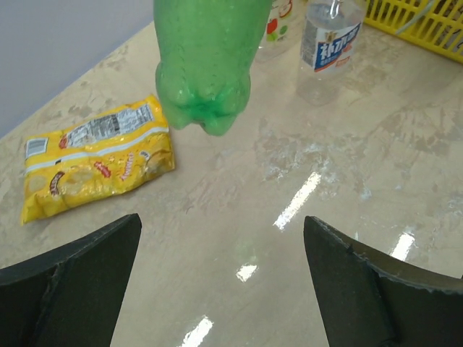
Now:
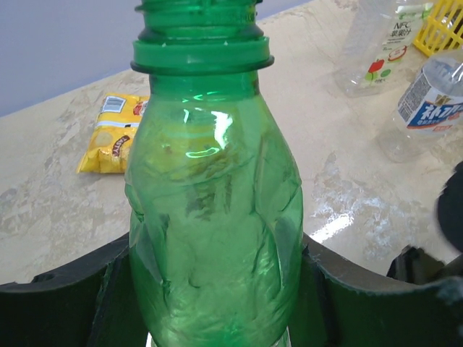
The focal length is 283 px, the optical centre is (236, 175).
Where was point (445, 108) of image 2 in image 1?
[337, 43]
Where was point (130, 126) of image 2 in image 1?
[61, 161]
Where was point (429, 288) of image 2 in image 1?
on the gripper
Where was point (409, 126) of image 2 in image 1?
[316, 70]
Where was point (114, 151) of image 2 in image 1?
[52, 190]
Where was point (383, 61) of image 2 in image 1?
[275, 19]
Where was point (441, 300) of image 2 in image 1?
on the gripper
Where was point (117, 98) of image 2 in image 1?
[38, 139]
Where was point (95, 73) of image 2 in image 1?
[6, 123]
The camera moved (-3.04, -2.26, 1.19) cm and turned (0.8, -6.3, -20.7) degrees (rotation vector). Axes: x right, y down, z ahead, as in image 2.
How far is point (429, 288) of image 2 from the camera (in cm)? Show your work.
Same point in image 1: it moves with the camera, so can't triangulate
Depth by eye ≈ 3.6 cm
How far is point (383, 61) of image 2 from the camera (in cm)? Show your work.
Same point in image 1: (275, 19)
Lens distortion: small
Corrected for the turn = (275, 19) rotated by (-0.8, 6.3, 20.7) degrees = (360, 49)
Shift in x = 360 − 383 = -23 px
Pixels from centre = 360 − 236 = 124 px
Depth = (focal length × move right − pixels from centre × move ahead) / shift = (283 × (-3.04) − 124 × 1.19) / (-23) = (-860.32 − 147.56) / (-23) = -1007.88 / (-23) = 43.8 cm
